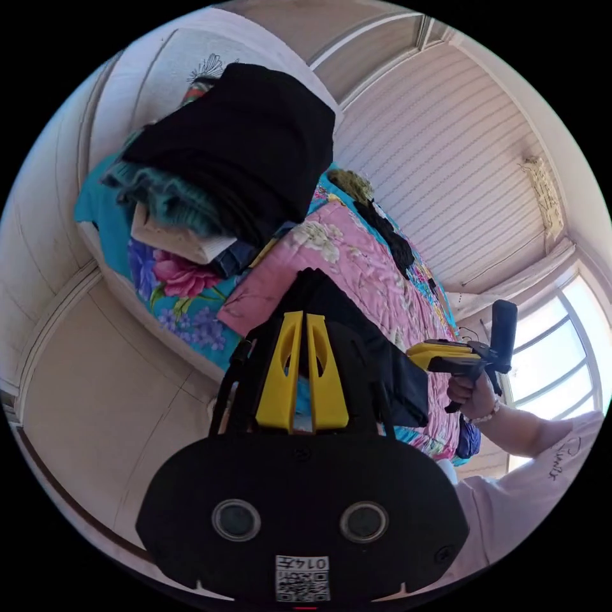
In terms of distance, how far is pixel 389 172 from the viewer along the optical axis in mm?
1429

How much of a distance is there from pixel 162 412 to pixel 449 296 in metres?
2.884

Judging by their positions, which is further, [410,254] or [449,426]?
[410,254]

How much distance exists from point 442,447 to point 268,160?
1.047 meters

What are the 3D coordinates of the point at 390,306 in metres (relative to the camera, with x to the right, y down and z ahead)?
(0.288, -0.019, 0.583)

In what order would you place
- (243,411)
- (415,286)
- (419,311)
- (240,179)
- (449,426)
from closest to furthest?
(243,411)
(240,179)
(449,426)
(419,311)
(415,286)

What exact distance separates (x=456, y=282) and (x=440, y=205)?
109.0 cm

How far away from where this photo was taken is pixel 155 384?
1.708 ft

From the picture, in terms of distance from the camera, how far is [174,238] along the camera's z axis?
187 millimetres

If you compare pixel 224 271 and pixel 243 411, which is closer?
pixel 243 411

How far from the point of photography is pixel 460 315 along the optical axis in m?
1.952

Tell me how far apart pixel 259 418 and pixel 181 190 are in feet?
0.675

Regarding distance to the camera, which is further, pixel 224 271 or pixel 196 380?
pixel 196 380

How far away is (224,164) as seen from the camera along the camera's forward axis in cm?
12.6

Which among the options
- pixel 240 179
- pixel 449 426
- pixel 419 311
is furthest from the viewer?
pixel 419 311

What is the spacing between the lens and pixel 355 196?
1099 mm

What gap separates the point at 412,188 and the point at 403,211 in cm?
28.9

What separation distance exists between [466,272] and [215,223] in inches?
109.44

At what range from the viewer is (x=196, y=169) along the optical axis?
120mm

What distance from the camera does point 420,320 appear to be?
79.0cm

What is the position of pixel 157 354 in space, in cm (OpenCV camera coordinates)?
(-62.1, 17.3, 57.5)

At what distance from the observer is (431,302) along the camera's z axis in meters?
1.157

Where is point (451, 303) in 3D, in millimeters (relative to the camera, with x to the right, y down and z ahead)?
(1928, -122, 1939)
